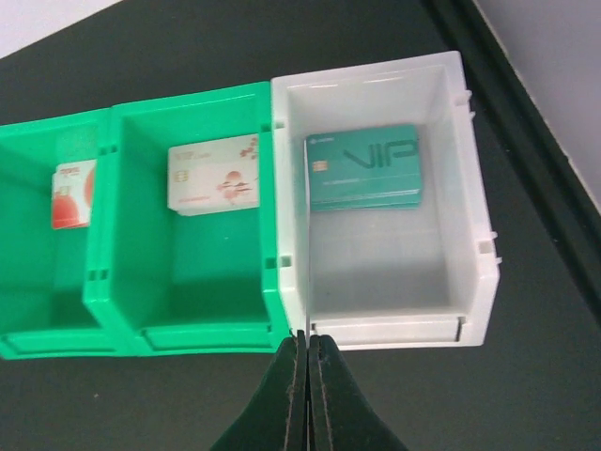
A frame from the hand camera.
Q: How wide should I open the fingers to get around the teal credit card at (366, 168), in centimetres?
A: Best guess: 8.4 centimetres.
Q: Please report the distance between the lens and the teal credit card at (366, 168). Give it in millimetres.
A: 284 millimetres.
